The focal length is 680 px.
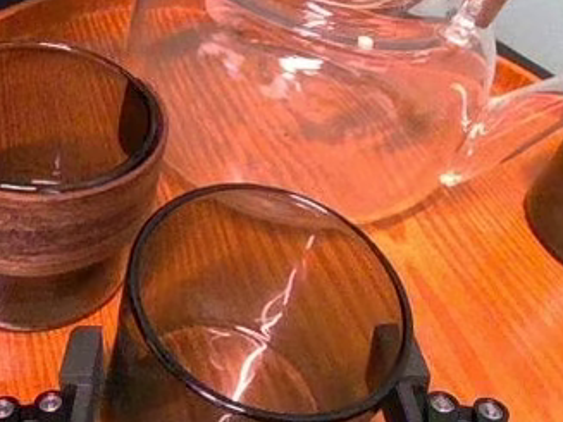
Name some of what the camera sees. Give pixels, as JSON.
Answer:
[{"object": "glass", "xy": [257, 341]}]

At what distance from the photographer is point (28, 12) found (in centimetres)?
30.0

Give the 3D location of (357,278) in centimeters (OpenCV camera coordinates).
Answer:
(2.0, 1.7, 18.6)

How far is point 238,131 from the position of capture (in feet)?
0.763

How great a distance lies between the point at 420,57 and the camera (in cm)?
23.0

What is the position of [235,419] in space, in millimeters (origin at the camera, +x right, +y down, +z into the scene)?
(-10, 44, 149)

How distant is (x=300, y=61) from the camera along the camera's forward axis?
0.729 ft

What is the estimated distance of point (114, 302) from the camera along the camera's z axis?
0.701 ft

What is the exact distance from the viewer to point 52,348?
19.9 centimetres

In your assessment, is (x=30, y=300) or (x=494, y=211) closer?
(x=30, y=300)

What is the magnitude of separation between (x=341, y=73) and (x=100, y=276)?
3.97 inches

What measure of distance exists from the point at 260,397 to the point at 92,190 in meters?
0.075

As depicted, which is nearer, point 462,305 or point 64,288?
point 64,288

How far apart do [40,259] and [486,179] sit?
0.694ft

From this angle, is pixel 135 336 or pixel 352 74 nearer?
pixel 135 336

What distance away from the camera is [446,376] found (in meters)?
0.231

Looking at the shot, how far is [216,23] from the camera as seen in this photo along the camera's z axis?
0.226m

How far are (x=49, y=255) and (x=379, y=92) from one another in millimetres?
119
